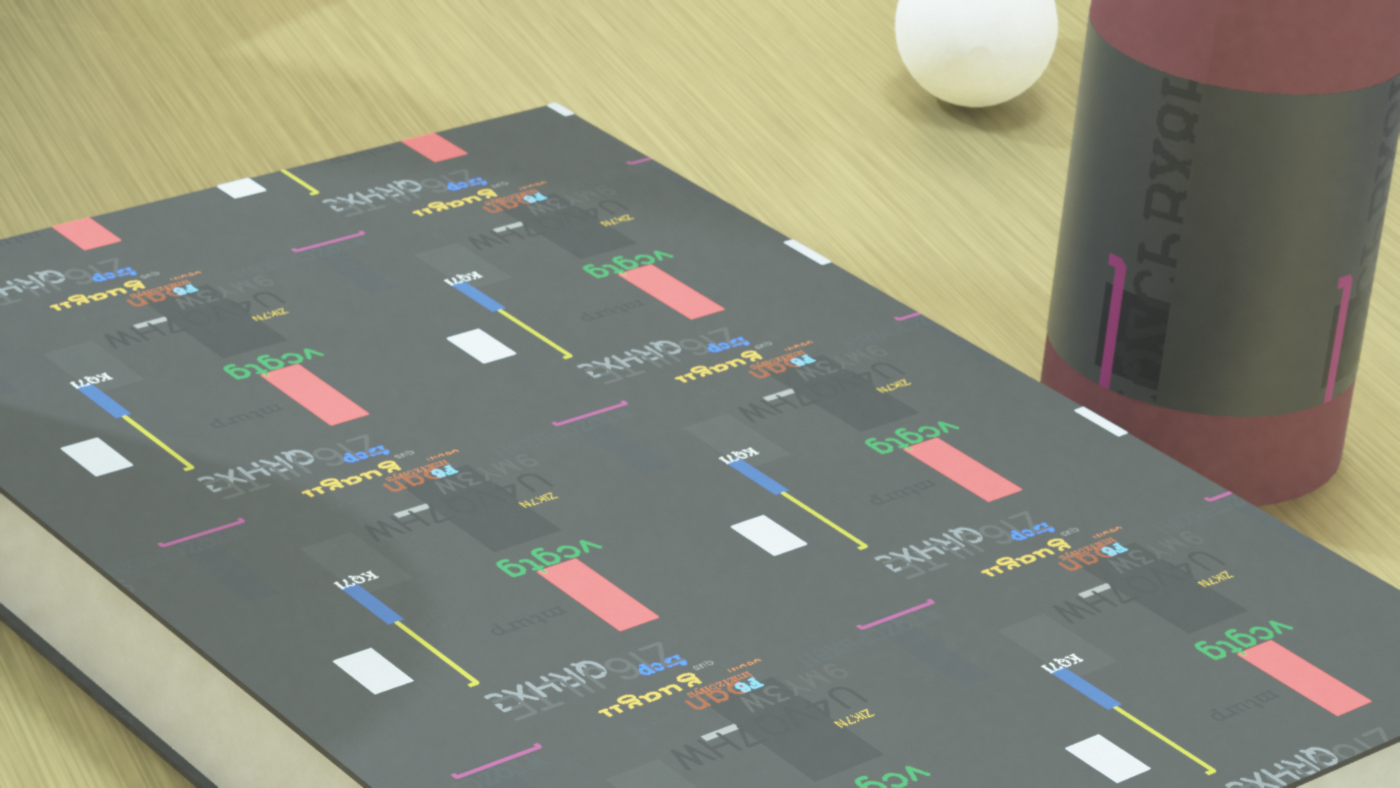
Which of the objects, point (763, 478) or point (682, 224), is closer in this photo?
point (763, 478)

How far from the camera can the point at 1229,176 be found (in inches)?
21.23

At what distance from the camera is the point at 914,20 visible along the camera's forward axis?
676 millimetres

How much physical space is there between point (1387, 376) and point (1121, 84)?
0.09 meters

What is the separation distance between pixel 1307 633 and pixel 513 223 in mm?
149

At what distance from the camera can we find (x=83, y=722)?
1.606ft

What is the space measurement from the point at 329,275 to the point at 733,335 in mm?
59

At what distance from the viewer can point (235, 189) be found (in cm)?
58.6

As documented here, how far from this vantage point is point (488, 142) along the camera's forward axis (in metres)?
0.61

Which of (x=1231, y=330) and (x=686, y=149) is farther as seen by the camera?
(x=686, y=149)

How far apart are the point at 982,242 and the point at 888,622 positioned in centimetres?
16.1

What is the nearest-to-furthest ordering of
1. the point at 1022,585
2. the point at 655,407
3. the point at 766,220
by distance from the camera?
the point at 1022,585 → the point at 655,407 → the point at 766,220

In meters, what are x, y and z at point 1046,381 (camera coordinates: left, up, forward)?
(-0.051, 0.002, 0.576)

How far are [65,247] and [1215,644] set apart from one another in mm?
181

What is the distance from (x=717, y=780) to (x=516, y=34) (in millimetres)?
274

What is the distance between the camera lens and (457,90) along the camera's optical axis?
0.68m

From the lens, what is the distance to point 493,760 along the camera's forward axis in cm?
45.2

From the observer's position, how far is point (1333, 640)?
49.2 cm

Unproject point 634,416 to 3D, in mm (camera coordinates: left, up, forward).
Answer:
(9, -3, 531)

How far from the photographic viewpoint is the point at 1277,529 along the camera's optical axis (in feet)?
1.70

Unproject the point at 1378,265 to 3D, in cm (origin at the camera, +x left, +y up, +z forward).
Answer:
(-11.2, 2.1, 64.2)

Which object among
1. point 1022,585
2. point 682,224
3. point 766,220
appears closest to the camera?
point 1022,585

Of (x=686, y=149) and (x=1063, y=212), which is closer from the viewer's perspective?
(x=1063, y=212)
